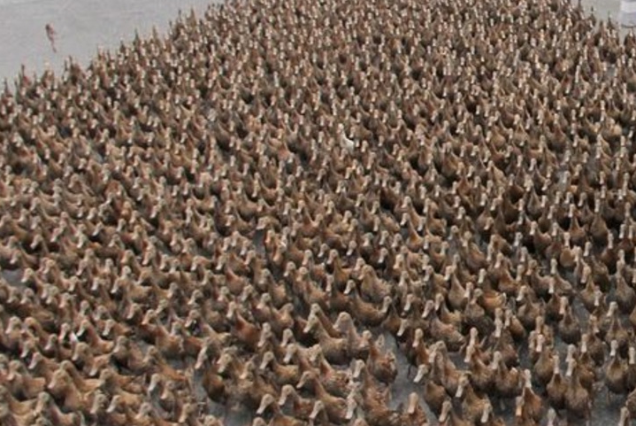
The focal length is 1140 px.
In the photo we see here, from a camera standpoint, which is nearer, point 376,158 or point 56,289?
point 56,289

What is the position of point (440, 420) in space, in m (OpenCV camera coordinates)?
(0.65, 1.10, 6.09)

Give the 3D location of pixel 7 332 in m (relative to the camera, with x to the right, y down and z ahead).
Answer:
(-1.96, 0.75, 7.25)

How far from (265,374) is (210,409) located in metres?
0.45

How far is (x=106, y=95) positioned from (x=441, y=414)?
6842 mm

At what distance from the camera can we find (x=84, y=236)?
8.41m

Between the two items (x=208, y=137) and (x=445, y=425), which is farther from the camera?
(x=208, y=137)

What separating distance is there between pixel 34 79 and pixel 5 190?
10.9 ft

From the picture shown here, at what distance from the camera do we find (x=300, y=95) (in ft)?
35.9

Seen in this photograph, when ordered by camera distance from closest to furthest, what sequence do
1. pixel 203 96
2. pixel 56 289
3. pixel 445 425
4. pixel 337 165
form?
pixel 445 425 → pixel 56 289 → pixel 337 165 → pixel 203 96

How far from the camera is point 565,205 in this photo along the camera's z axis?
26.5ft

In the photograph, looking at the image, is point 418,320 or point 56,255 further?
point 56,255

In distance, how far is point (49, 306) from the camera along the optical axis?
7.59m

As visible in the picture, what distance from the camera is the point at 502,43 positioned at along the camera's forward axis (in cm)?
1173

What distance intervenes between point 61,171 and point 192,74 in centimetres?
258

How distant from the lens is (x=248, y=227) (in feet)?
28.3

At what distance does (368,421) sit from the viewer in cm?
623

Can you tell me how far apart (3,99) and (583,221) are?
635 centimetres

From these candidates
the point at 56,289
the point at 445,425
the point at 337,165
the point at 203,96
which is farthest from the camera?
the point at 203,96

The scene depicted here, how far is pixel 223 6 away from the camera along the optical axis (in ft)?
48.3

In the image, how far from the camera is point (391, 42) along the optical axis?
40.1 ft

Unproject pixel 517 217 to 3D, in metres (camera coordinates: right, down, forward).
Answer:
(1.45, 0.03, 8.31)

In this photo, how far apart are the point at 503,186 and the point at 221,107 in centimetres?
342
